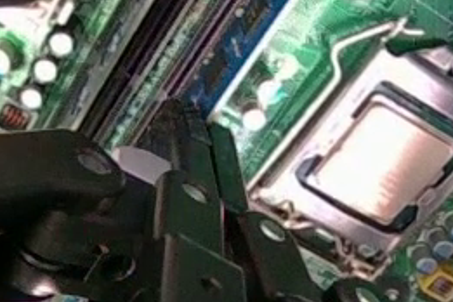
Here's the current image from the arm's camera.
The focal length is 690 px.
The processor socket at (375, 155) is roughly 5.7 centimeters across.
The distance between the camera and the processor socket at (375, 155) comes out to 19.2 centimeters.
